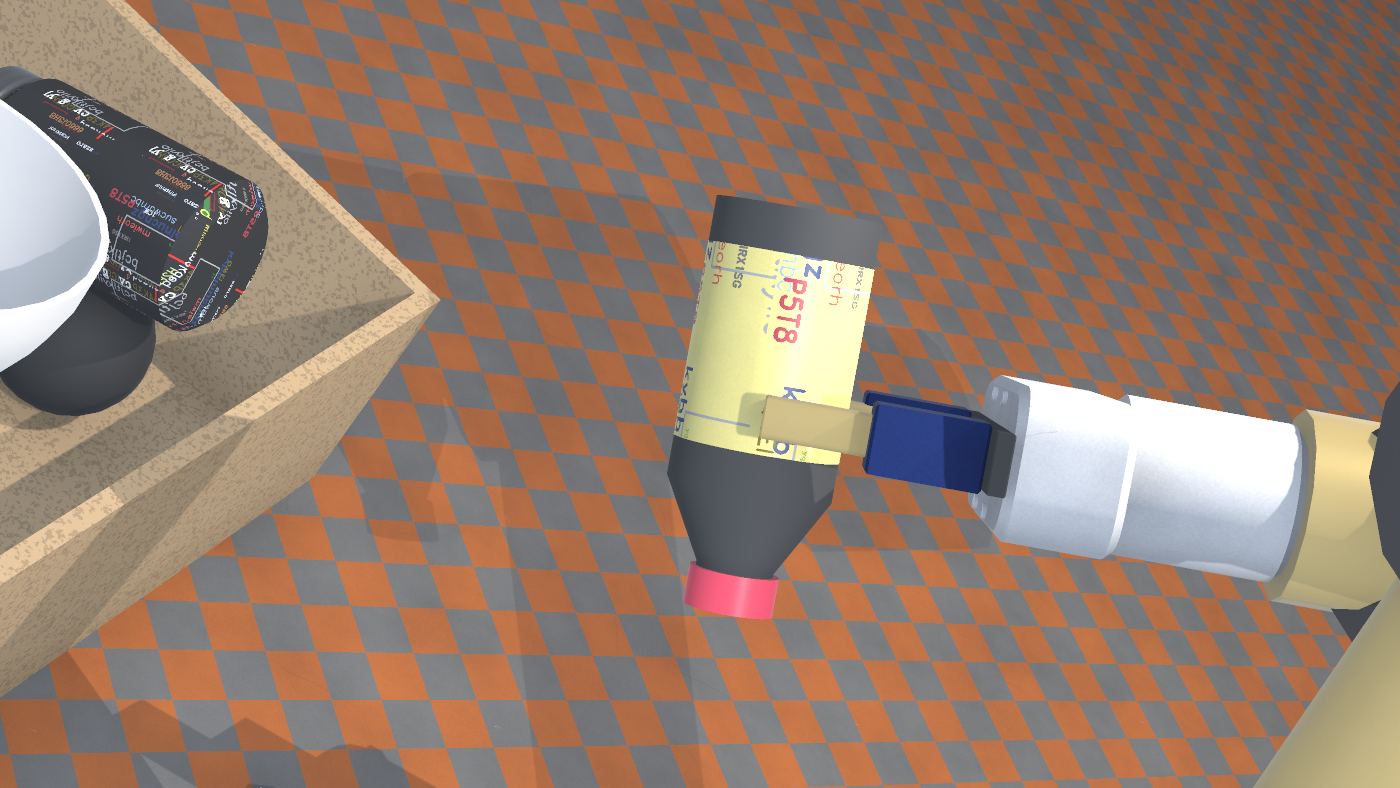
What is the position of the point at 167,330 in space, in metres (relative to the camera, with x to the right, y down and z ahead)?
(-0.233, -0.028, 1.050)

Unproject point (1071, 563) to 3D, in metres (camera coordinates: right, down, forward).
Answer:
(0.208, 0.095, 1.342)

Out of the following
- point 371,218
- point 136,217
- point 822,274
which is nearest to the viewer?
point 822,274

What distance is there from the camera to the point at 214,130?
996 millimetres

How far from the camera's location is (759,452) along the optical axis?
76.3 centimetres

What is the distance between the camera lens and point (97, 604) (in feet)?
2.961

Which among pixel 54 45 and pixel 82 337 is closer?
pixel 82 337

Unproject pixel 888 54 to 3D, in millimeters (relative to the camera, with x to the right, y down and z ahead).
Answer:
(128, -230, 1625)

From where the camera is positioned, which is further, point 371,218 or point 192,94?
point 371,218

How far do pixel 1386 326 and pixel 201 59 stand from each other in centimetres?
96.0

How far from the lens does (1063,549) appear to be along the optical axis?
0.734 m

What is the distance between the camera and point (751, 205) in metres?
0.764

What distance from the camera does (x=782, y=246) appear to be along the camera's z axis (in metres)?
0.760

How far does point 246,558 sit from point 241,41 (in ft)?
1.130

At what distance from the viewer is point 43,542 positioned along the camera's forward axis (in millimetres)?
790

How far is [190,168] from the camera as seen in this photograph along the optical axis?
91.8 cm

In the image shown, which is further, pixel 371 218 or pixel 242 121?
pixel 371 218

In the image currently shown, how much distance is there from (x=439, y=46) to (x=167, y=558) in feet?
1.551

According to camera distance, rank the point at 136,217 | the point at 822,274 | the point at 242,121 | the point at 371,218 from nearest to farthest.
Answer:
the point at 822,274
the point at 136,217
the point at 242,121
the point at 371,218

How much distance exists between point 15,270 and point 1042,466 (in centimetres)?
39.5

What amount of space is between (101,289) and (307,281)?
3.87 inches

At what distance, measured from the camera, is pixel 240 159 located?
0.995m

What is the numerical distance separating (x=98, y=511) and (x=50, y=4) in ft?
0.960
